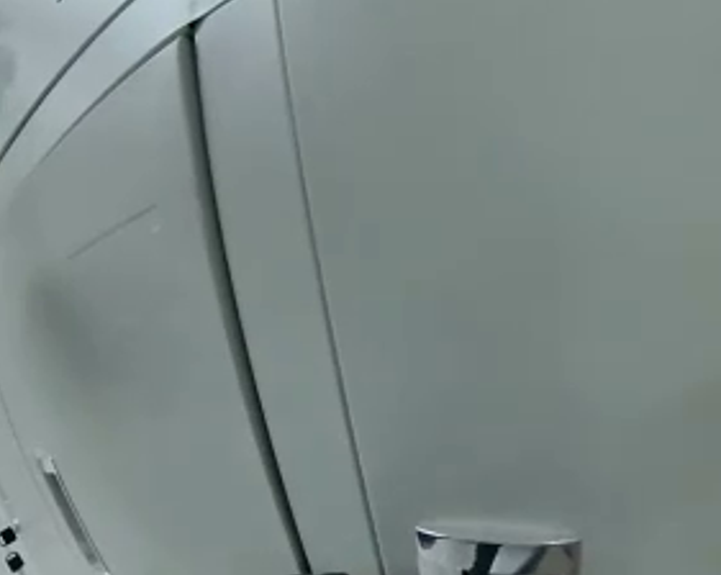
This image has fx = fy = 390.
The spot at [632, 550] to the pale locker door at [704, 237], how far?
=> As the crow flies, the spot at [632, 550] to the pale locker door at [704, 237] is 0.071m.
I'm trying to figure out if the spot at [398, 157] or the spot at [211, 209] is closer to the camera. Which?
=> In this photo, of the spot at [398, 157] and the spot at [211, 209], the one closer to the camera is the spot at [398, 157].
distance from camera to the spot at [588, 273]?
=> The estimated depth of the spot at [588, 273] from the camera is 0.068m.
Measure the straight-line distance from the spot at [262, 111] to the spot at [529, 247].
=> The segment joining the spot at [262, 111] and the spot at [529, 247] has a length of 0.072m.
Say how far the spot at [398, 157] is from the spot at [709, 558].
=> A string stretched from the spot at [398, 157] to the spot at [709, 558] would measure 0.117m.
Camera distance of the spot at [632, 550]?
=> The distance between the camera and the spot at [632, 550] comes out to 0.063m.
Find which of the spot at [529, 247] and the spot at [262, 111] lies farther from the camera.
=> Of the spot at [529, 247] and the spot at [262, 111], the one sitting further away is the spot at [262, 111].
